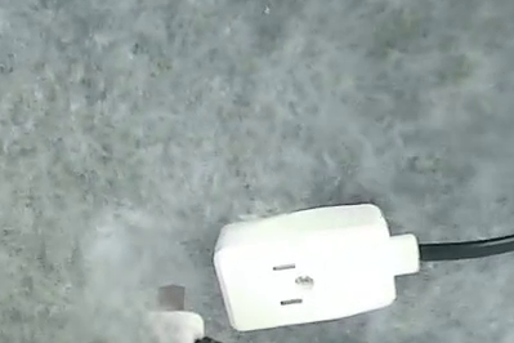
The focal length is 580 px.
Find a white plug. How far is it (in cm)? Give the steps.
Position in the image: (314, 264)
Opposite edges: (219, 283), (418, 247)
Size in pixels = √((418 - 219)² + (283 - 247)²) = 202 px
Actual size ≈ 5.8 cm
Depth = focal length × actual size / size in pixels = 580 × 5.8 / 202 = 16.7 cm
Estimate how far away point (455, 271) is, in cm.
18.7
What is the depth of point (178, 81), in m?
0.164
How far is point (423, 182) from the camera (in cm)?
17.4
